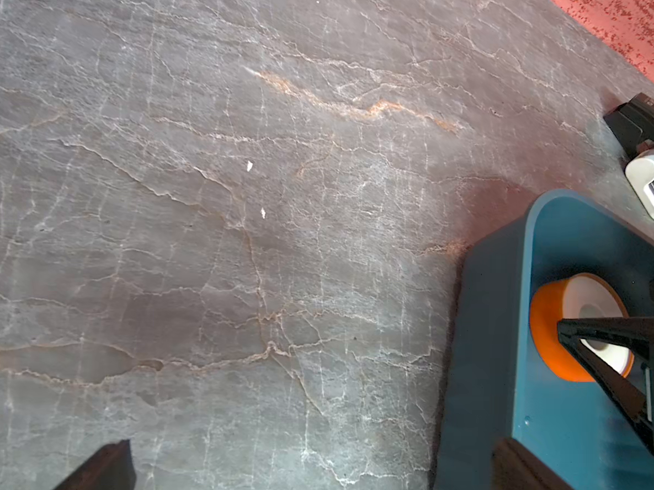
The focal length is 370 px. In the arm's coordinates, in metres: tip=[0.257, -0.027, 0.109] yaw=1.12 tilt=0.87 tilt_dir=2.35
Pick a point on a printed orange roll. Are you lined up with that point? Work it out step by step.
Printed orange roll: pixel (579, 296)
Where the gripper would land if it went straight down: (232, 424)
Gap right in the image ≈ 0.231 m
Gap up in the image ≈ 0.073 m
Image right, in the arm's axes = (cos(yaw), sin(yaw)) = (cos(1.12), sin(1.12)) = (0.436, 0.900)
Image up, in the arm's axes = (-sin(yaw), cos(yaw)) = (-0.900, 0.436)
Move = gap right · image right + gap up · image up = 0.231 · (0.436, 0.900) + 0.073 · (-0.900, 0.436) = (0.035, 0.240) m
Target = tip + move = (0.257, -0.027) + (0.035, 0.240) = (0.292, 0.213) m
Length of the move = √(0.035² + 0.240²) = 0.243 m
Lined up (within 0.02 m)? 0.243 ≥ 0.02, so no
